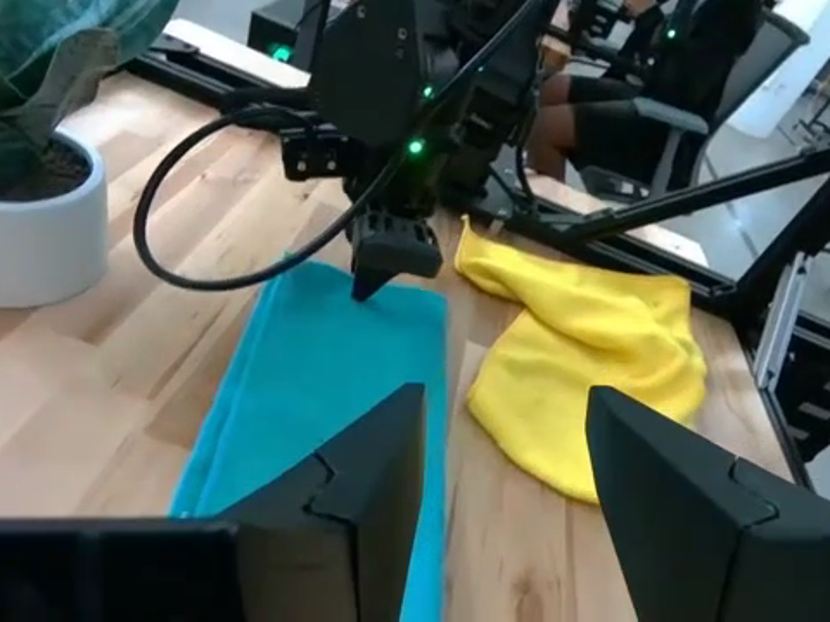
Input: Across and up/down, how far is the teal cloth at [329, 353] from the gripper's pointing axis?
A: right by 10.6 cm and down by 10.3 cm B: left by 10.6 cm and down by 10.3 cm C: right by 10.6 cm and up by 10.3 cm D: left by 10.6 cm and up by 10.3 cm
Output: B
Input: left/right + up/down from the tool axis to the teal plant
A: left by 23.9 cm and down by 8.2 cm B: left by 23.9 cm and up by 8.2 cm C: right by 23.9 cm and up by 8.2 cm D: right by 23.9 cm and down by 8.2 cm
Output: B
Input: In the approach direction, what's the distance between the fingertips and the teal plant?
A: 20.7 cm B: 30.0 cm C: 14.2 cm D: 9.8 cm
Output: A
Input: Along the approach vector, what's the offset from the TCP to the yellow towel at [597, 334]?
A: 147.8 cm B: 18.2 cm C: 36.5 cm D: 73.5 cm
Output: C
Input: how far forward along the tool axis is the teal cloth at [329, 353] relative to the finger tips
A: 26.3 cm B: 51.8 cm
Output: A
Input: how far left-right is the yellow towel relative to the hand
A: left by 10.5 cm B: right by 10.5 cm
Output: B
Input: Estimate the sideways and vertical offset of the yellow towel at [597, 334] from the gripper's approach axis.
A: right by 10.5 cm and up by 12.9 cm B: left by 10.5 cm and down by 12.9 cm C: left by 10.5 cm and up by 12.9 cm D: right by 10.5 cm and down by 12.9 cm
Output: D
